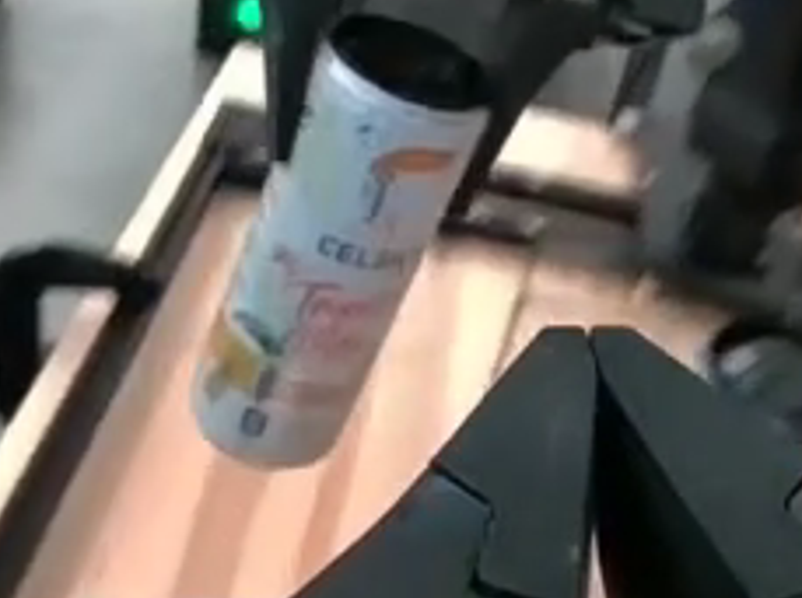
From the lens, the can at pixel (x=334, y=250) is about 35.3 cm away.
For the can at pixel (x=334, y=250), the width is 5.4 cm.
